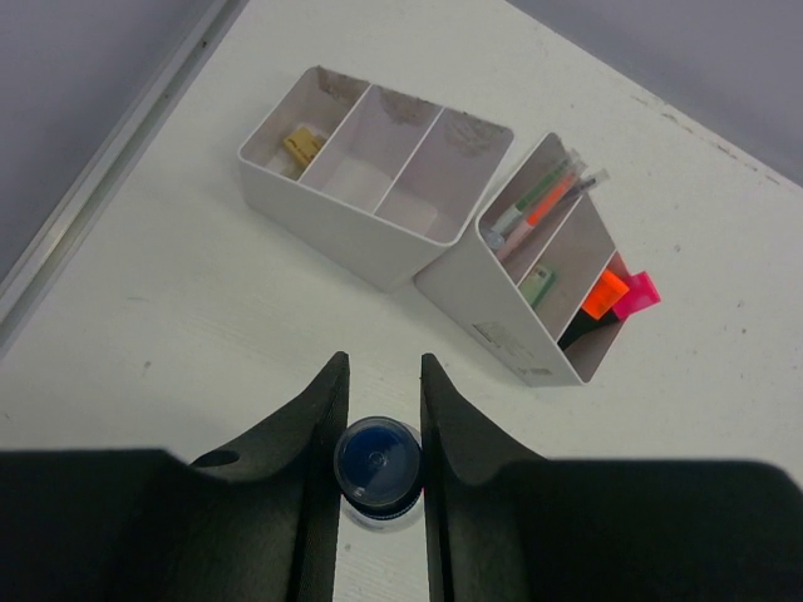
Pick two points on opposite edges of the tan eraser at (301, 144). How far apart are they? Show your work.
True span: about 2.5 cm
Endpoints: (293, 156), (312, 131)
Span in pixels = sqrt((312 - 293)^2 + (156 - 131)^2) = 31 px
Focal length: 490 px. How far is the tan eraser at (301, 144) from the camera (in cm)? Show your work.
Distance from the camera = focal length * true span / span in pixels = 490 * 2.5 / 31 = 39.5 cm
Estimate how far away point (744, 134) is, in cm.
55.9
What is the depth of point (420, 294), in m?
0.406
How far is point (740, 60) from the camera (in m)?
0.492
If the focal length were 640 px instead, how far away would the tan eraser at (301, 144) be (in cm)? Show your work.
Distance from the camera = focal length * true span / span in pixels = 640 * 2.5 / 31 = 51.6 cm
